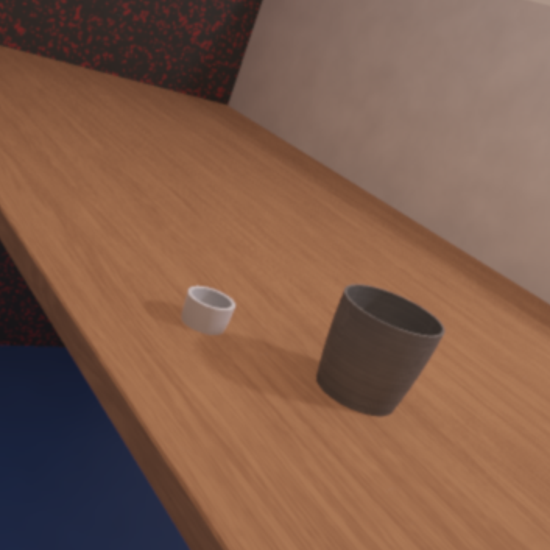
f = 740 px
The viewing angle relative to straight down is 72°.
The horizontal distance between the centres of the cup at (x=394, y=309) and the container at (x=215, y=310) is 15.6 cm.
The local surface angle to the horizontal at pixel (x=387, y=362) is 86°.
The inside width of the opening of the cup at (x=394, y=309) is 8.9 cm.
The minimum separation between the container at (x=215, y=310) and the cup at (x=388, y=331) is 8.9 cm.
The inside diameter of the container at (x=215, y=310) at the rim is 4.0 cm.
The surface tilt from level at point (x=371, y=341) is 87°.
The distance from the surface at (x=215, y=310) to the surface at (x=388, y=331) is 15.8 cm.
